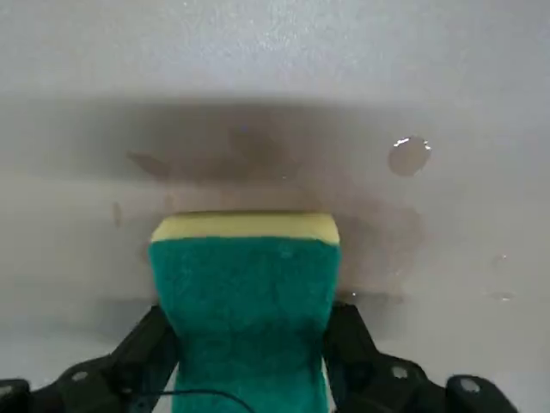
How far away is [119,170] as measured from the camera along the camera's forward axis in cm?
13.0

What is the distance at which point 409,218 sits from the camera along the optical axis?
142 millimetres

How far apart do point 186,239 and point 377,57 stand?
0.093m

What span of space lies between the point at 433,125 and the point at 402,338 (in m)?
0.103

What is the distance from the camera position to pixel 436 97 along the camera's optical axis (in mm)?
125

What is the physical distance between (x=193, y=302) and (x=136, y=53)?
0.293 ft

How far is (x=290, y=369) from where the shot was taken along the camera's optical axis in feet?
0.411

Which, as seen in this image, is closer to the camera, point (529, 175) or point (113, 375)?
point (113, 375)

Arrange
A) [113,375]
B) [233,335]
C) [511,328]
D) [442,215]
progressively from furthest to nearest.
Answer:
[511,328] > [442,215] > [233,335] > [113,375]

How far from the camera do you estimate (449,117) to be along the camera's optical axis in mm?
128

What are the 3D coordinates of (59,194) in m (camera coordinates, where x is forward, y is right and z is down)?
(0.132, -0.087, -0.006)

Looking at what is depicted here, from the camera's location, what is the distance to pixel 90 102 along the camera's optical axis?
4.75 inches

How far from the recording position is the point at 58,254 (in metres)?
0.141

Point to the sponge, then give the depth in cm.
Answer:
(249,300), 11.6 cm

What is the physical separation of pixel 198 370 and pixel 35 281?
0.278 feet

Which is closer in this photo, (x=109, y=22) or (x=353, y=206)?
(x=109, y=22)

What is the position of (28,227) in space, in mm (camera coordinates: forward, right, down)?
(136, -103, 7)

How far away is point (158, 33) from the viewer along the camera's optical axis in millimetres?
114
